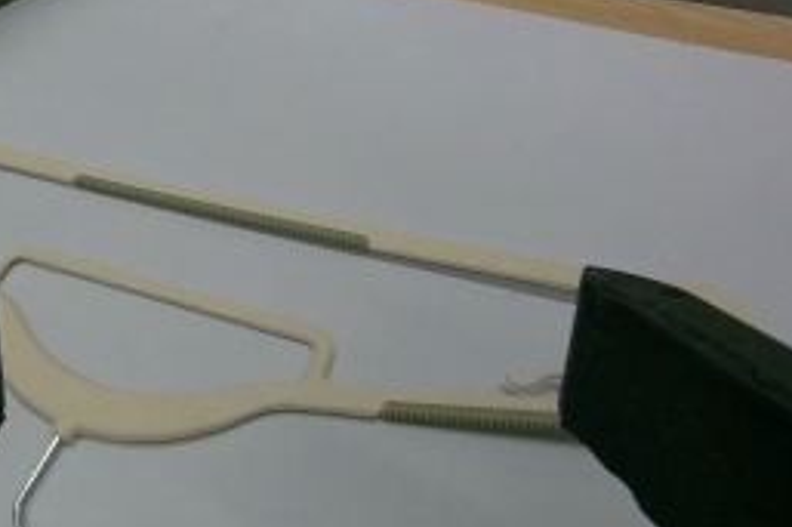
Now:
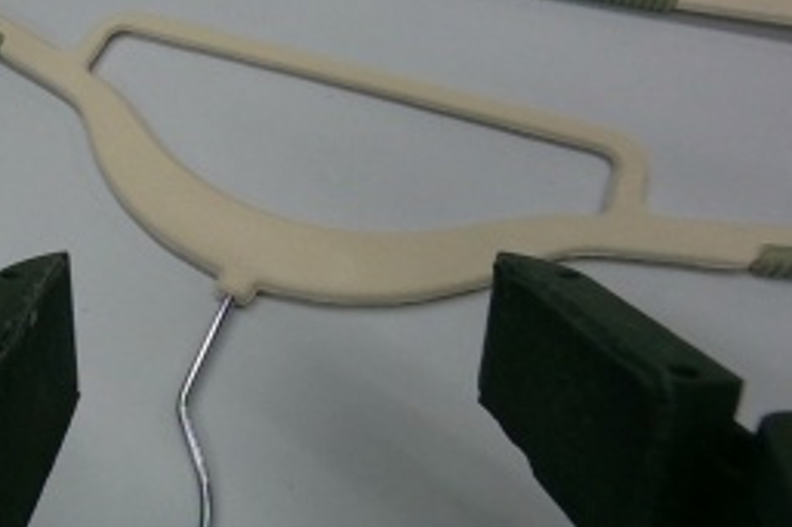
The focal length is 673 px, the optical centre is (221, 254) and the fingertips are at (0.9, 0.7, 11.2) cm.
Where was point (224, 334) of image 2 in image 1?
[53, 462]
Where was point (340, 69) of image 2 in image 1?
[157, 287]
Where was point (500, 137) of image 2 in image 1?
[249, 333]
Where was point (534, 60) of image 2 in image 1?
[278, 281]
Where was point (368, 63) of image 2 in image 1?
[175, 283]
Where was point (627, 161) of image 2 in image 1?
[320, 348]
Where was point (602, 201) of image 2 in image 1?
[302, 374]
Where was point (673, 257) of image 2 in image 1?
[335, 409]
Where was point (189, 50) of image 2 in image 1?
[62, 273]
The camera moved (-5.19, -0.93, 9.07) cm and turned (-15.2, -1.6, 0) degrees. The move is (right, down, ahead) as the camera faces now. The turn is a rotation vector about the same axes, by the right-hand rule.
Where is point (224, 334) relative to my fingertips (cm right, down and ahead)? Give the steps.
Same point in image 1: (53, 462)
Lens distortion: small
With the camera's turn undone = (53, 462) rotated by (15.2, 1.6, 0) degrees = (80, 276)
Shift in x = 80 - 224 = -144 px
Pixels from centre = 80 - 221 = -141 px
Depth = (focal length · move right - pixels from centre · move ahead) / shift = (673 · (-5.19) - (-141) · 9.07) / (-144) = (-3492.87 - (-1278.87)) / (-144) = -2214 / (-144) = 15.4 cm
Right of the camera = (x - centre x) · depth / focal length = (224 - 221) · 15.4 / 673 = 0.1 cm
Down from the camera = (y - centre y) · depth / focal length = (334 - 254) · 15.4 / 673 = 1.8 cm
Offset = (right, down, depth) - fingertips = (0.1, 1.8, 15.4) - (0.9, 0.7, 11.2) = (-0.8, 1.1, 4.2) cm
Between the fingers? no
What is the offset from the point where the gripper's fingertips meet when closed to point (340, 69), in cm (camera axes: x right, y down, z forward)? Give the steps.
Same point in image 1: (157, 287)
Lens distortion: small
With the camera's turn undone = (157, 287) rotated by (15.2, 1.6, 0) degrees = (175, 106)
Shift in x = 175 - 340 = -165 px
Pixels from centre = 175 - 221 = -46 px
Depth = (focal length · move right - pixels from centre · move ahead) / shift = (673 · (-5.19) - (-46) · 9.07) / (-165) = (-3492.87 - (-417.22)) / (-165) = -3075.65 / (-165) = 18.6 cm
Right of the camera = (x - centre x) · depth / focal length = (340 - 221) · 18.6 / 673 = 3.3 cm
Down from the camera = (y - centre y) · depth / focal length = (69 - 254) · 18.6 / 673 = -5.1 cm
Offset = (right, down, depth) - fingertips = (3.3, -5.1, 18.6) - (0.9, 0.7, 11.2) = (2.4, -5.8, 7.4) cm
Between the fingers? no
